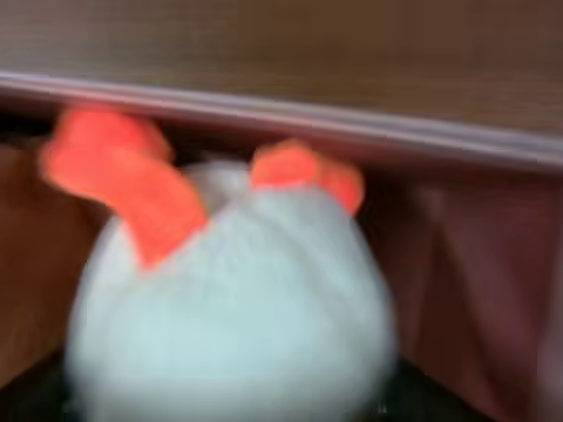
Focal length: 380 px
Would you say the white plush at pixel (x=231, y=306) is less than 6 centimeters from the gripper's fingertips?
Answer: Yes.
